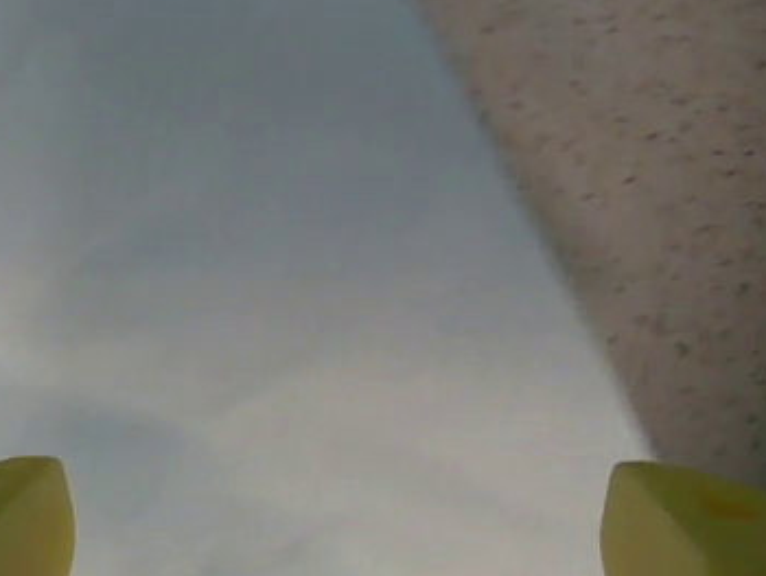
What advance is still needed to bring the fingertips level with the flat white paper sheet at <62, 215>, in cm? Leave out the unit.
6.8
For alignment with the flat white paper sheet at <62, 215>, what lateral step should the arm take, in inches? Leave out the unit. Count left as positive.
2.0
